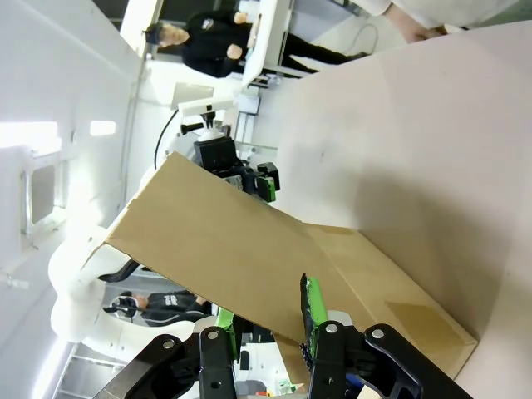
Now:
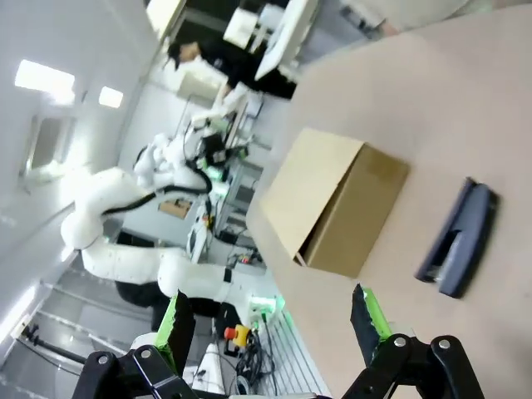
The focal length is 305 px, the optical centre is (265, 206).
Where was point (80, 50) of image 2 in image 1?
[54, 91]
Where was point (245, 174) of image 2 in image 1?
hidden
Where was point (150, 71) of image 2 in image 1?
[139, 90]
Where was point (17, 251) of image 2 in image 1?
[38, 308]
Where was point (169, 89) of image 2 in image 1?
[163, 104]
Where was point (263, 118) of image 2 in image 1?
[264, 113]
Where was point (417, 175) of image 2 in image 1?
[491, 354]
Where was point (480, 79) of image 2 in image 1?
out of view
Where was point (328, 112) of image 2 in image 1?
[333, 161]
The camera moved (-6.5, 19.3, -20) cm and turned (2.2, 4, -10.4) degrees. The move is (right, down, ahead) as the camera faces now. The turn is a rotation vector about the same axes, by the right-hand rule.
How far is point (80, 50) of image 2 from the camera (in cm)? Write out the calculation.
Same point in image 1: (54, 91)
Lens distortion: too large to triangulate
Depth: about 227.0 cm
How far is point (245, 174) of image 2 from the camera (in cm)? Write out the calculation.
Same point in image 1: hidden, so can't triangulate
Depth: about 237.2 cm
